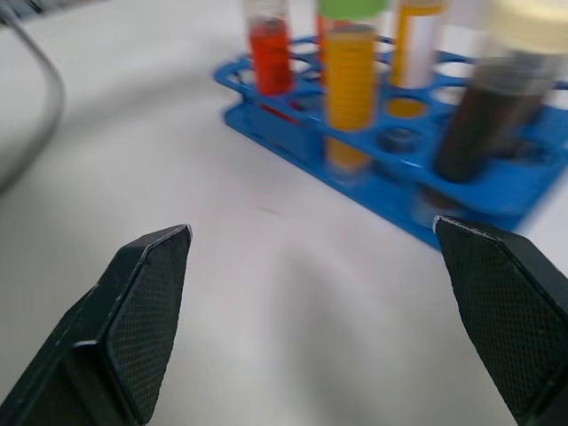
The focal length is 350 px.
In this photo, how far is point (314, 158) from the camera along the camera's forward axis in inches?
9.62

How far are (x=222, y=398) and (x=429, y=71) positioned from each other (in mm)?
224

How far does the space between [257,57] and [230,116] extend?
7.9cm

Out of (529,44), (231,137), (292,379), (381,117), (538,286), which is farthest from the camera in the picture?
(231,137)

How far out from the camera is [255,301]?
0.180 meters

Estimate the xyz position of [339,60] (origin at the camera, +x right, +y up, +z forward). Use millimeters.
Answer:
(31, 78, 181)

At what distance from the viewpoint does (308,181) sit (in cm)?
24.7

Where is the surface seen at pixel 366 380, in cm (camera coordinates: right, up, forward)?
(3.6, -7.0, 14.5)

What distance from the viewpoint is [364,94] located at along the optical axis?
0.191m

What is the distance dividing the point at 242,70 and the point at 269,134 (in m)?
0.061

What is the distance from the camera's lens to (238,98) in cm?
33.5

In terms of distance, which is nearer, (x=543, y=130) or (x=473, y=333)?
(x=473, y=333)

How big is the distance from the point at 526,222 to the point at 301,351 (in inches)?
5.20

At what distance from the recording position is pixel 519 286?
0.212 ft

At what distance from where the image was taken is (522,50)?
0.119m

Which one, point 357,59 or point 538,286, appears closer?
point 538,286

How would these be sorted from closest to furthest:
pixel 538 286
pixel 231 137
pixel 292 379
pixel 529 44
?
pixel 538 286, pixel 529 44, pixel 292 379, pixel 231 137

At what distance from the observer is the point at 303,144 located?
0.240 m

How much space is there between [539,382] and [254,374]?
0.118 m

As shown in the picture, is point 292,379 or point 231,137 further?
point 231,137

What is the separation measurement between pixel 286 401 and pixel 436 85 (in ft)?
0.692

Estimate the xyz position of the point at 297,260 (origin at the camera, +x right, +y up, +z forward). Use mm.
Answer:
(10, -27, 197)

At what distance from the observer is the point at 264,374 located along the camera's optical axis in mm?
154
